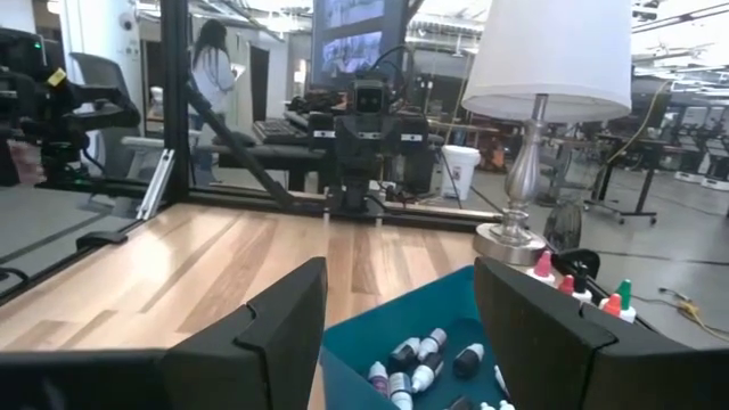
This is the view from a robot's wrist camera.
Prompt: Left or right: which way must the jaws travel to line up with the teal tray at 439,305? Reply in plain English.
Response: Measured against the claw, the teal tray lies right.

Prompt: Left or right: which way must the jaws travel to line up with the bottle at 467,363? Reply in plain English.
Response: Measured against the claw, the bottle at 467,363 lies right.

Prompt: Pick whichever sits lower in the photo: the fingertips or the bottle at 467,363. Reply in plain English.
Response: The bottle at 467,363 is lower in the photo.

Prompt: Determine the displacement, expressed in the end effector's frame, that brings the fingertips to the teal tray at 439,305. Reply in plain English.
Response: The hand-frame displacement from the fingertips to the teal tray at 439,305 is 7.2 cm to the right, 19.4 cm down and 25.5 cm forward.

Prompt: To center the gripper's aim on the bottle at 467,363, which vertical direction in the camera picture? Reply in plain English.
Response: To point right at the bottle at 467,363, the image-frame shift for the gripper is down.

